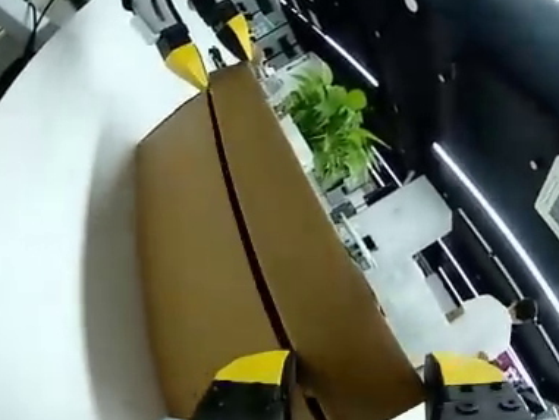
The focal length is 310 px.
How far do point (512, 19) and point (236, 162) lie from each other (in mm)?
2625

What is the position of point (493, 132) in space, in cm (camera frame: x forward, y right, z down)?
(259.8, 220.2, -84.6)

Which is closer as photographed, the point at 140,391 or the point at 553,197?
the point at 140,391

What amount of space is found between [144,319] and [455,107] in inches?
152.15

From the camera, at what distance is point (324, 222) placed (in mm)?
141

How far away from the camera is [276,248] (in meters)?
0.14

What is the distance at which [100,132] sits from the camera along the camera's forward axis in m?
0.24

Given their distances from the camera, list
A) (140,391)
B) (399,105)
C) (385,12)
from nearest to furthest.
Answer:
(140,391), (385,12), (399,105)

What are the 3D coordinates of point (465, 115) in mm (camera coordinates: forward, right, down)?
(2977, 2101, -1134)

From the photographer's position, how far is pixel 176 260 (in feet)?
0.60

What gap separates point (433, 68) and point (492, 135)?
1108 millimetres

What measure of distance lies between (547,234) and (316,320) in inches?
140.97

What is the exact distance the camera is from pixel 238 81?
24.2 cm

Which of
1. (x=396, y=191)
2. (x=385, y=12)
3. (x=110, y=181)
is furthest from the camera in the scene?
(x=396, y=191)

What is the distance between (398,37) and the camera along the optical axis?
11.205ft

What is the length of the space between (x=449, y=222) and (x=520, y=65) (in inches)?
153.12

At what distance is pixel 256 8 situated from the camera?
5.11 meters

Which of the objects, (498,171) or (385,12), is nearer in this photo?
(498,171)

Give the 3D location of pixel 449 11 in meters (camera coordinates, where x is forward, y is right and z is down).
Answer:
(2.176, 1.503, -1.961)

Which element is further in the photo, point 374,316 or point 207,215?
point 207,215

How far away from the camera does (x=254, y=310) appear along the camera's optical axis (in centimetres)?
13.8

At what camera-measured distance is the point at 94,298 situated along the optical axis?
0.15 m

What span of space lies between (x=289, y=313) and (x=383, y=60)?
499.5cm
